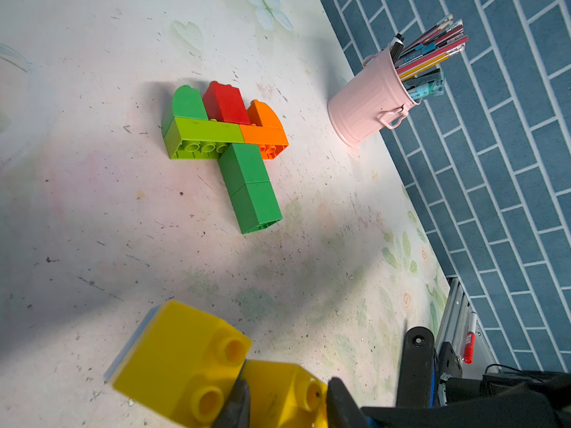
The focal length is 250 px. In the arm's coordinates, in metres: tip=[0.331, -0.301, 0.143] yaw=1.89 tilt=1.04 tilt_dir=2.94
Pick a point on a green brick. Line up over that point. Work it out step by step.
Green brick: pixel (255, 204)
Spot straight below the gripper: (288, 382)
Gap right in the image ≈ 0.043 m, after correcting for the viewing angle (in raw pixels, the point is left of the landing spot)
Gap up in the image ≈ 0.130 m
Image right, in the arm's axes = (cos(yaw), sin(yaw)) = (cos(1.89), sin(1.89)) = (-0.314, 0.949)
Image up, in the arm's axes = (-sin(yaw), cos(yaw)) = (-0.949, -0.314)
Move = gap right × image right + gap up × image up = 0.043 × (-0.314, 0.949) + 0.130 × (-0.949, -0.314) = (-0.137, 0.000) m
Goal = tip + move = (0.331, -0.301) + (-0.137, 0.000) = (0.194, -0.301) m
Distance to move = √((-0.137)² + 0.000²) = 0.137 m
Lined up to begin with (within 0.02 m)? 0.137 ≥ 0.02, so no
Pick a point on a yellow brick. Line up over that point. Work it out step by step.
Yellow brick: pixel (178, 369)
Spot straight below the gripper: (288, 382)
Gap right in the image ≈ -0.040 m
Gap up in the image ≈ 0.006 m
Image right, in the arm's axes = (cos(yaw), sin(yaw)) = (cos(1.89), sin(1.89)) = (-0.314, 0.949)
Image up, in the arm's axes = (-sin(yaw), cos(yaw)) = (-0.949, -0.314)
Move = gap right × image right + gap up × image up = -0.040 × (-0.314, 0.949) + 0.006 × (-0.949, -0.314) = (0.007, -0.040) m
Goal = tip + move = (0.331, -0.301) + (0.007, -0.040) = (0.338, -0.341) m
Distance to move = √(0.007² + (-0.040)²) = 0.041 m
Lined up to begin with (within 0.02 m)? 0.041 ≥ 0.02, so no
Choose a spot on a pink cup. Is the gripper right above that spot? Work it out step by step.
Pink cup: pixel (372, 100)
Spot straight below the gripper: (288, 382)
Gap right in the image ≈ 0.213 m
Gap up in the image ≈ 0.339 m
Image right, in the arm's axes = (cos(yaw), sin(yaw)) = (cos(1.89), sin(1.89)) = (-0.314, 0.949)
Image up, in the arm's axes = (-sin(yaw), cos(yaw)) = (-0.949, -0.314)
Move = gap right × image right + gap up × image up = 0.213 × (-0.314, 0.949) + 0.339 × (-0.949, -0.314) = (-0.389, 0.096) m
Goal = tip + move = (0.331, -0.301) + (-0.389, 0.096) = (-0.058, -0.205) m
Distance to move = √((-0.389)² + 0.096²) = 0.401 m
Lined up (within 0.02 m)? 0.401 ≥ 0.02, so no
